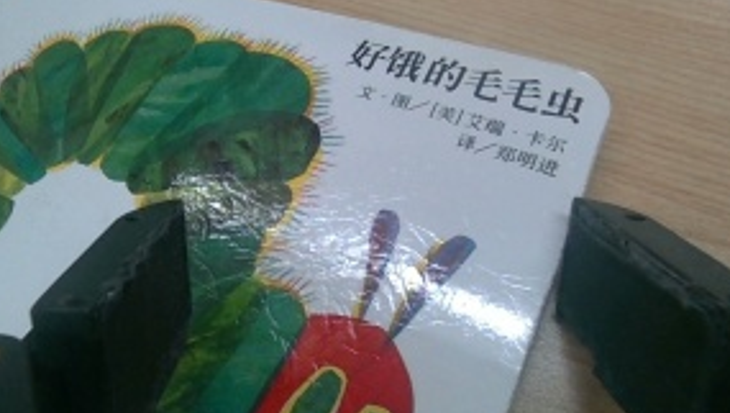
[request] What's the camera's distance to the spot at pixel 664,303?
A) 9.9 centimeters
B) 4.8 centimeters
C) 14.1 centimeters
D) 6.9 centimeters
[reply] D
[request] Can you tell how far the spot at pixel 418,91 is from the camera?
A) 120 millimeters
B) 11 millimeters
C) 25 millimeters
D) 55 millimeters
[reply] A
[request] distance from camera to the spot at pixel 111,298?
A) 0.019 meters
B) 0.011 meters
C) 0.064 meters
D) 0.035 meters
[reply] C
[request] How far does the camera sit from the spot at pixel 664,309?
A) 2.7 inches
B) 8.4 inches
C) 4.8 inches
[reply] A
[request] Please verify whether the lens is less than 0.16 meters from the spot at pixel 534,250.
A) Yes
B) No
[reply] A
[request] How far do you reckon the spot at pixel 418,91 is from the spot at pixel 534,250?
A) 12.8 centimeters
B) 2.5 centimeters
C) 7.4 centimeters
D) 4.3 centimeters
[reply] D
